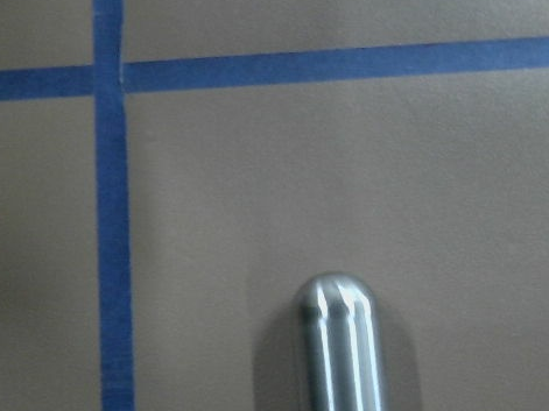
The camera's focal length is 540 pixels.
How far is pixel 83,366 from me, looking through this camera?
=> 157 mm from the camera.
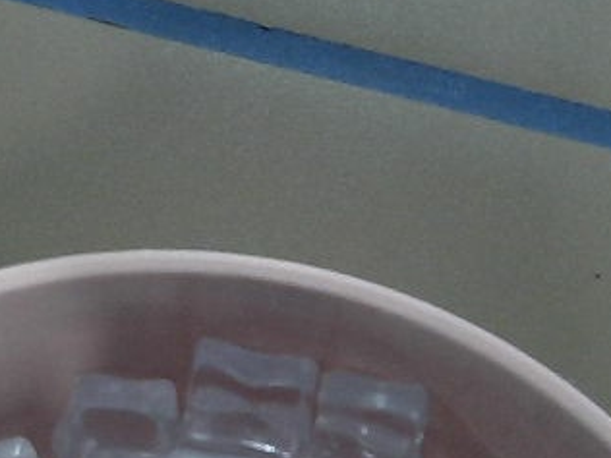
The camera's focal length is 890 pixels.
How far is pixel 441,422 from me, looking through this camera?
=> 169 mm from the camera.
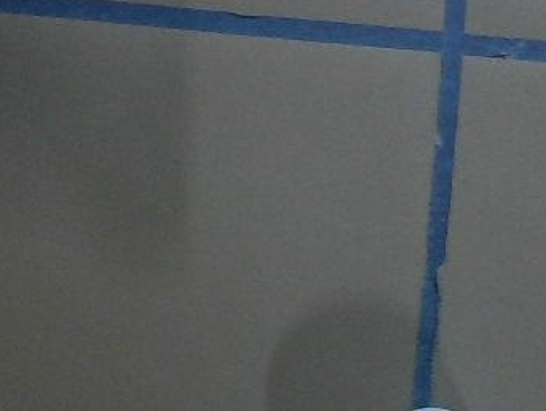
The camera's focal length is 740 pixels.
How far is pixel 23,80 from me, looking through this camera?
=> 324 mm from the camera.
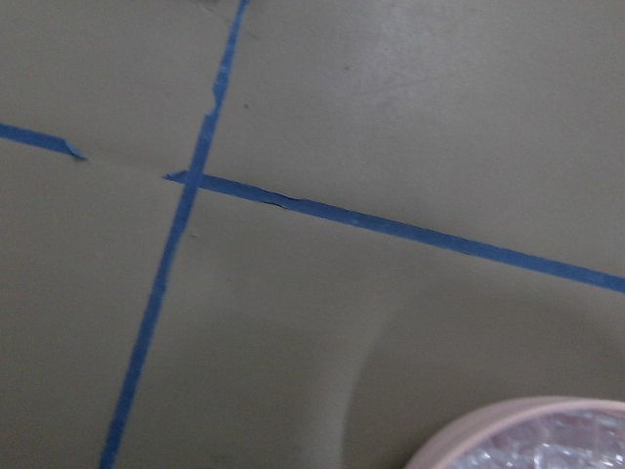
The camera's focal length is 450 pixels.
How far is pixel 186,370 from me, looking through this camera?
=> 297 mm from the camera.
